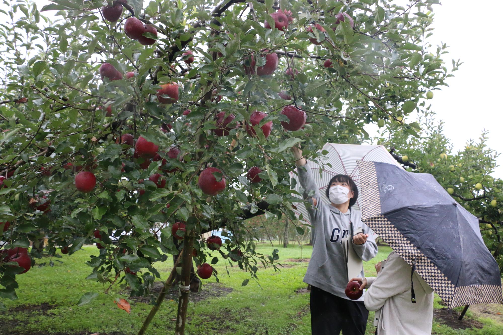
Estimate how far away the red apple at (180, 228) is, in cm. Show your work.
Opposite edges: (178, 221), (178, 239)
Actual size ≈ 10.9 cm
Size in the image = 239 − 221 = 18 px
Focal length ≈ 340 px
Depth = focal length × actual size ÷ size in the image = 340 × 10.9 ÷ 18 = 205.9 cm
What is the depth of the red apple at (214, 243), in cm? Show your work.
Opposite edges: (206, 242), (221, 242)
Actual size ≈ 11.1 cm
Size in the image = 221 − 206 = 15 px
Depth = focal length × actual size ÷ size in the image = 340 × 11.1 ÷ 15 = 251.6 cm
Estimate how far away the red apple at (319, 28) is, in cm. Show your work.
Opposite edges: (317, 23), (317, 45)
Actual size ≈ 9.6 cm
Size in the image = 45 − 23 = 22 px
Depth = focal length × actual size ÷ size in the image = 340 × 9.6 ÷ 22 = 148.4 cm
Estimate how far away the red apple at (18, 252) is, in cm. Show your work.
Opposite edges: (7, 253), (27, 249)
Actual size ≈ 11.1 cm
Size in the image = √((27 − 7)² + (253 − 249)²) = 20 px
Depth = focal length × actual size ÷ size in the image = 340 × 11.1 ÷ 20 = 188.7 cm
